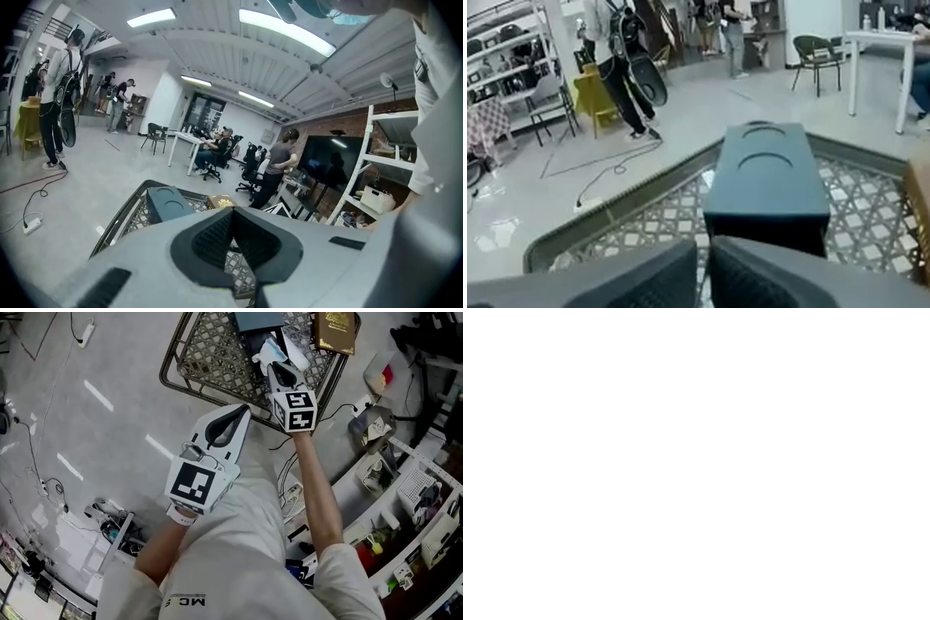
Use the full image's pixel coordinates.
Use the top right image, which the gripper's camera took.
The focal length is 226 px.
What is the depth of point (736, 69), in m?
3.838
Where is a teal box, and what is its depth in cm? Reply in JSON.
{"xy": [766, 171], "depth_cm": 31.2}
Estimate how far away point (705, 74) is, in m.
4.473
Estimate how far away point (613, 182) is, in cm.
166.3
